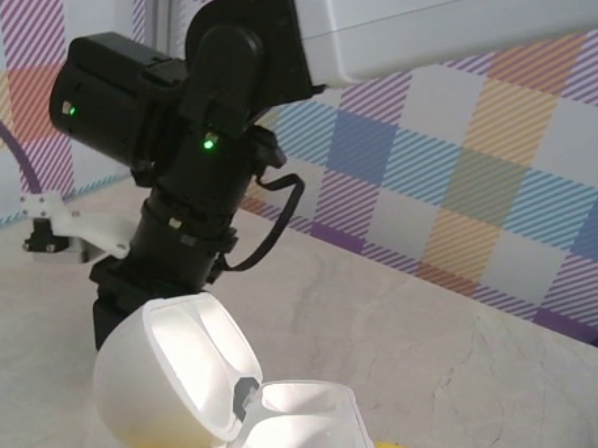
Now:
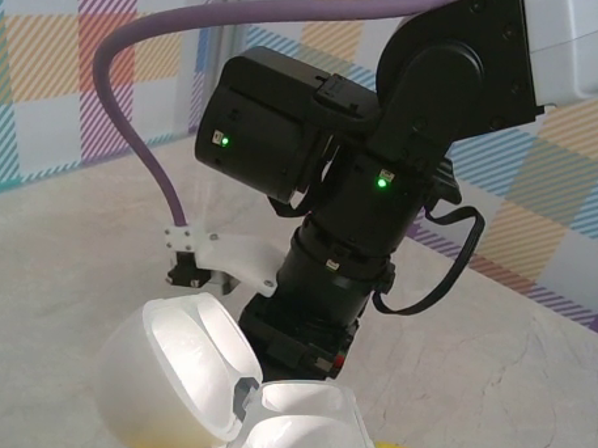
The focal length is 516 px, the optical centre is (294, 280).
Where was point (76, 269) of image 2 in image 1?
[25, 320]
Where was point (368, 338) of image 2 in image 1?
[319, 354]
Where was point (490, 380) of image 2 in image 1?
[439, 383]
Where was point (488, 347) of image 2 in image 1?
[436, 351]
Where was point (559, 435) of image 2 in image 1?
[507, 428]
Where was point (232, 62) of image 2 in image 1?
moved
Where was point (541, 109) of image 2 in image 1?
moved
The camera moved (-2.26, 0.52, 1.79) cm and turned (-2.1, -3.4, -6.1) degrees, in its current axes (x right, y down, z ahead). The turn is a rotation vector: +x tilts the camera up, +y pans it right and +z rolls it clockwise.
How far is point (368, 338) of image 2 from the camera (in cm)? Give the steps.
Same point in image 1: (319, 354)
Lens distortion: small
With the camera's turn undone = (319, 354) rotated by (2.1, 3.4, 6.1) degrees = (343, 339)
Shift in x = 343 - 368 = -25 px
Pixels from centre = 343 - 294 = 49 px
Depth = (focal length · move right - pixels from centre · move ahead) / shift = (516 · (-2.26) - 49 · 1.79) / (-25) = (-1166.16 - 87.71) / (-25) = -1253.87 / (-25) = 50.2 cm
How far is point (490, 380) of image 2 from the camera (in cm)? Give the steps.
Same point in image 1: (439, 383)
Lens distortion: small
With the camera's turn undone = (439, 383) rotated by (2.1, 3.4, 6.1) degrees = (460, 382)
Shift in x = 460 - 490 = -30 px
Pixels from centre = 460 - 294 = 166 px
Depth = (focal length · move right - pixels from centre · move ahead) / shift = (516 · (-2.26) - 166 · 1.79) / (-30) = (-1166.16 - 297.14) / (-30) = -1463.3 / (-30) = 48.8 cm
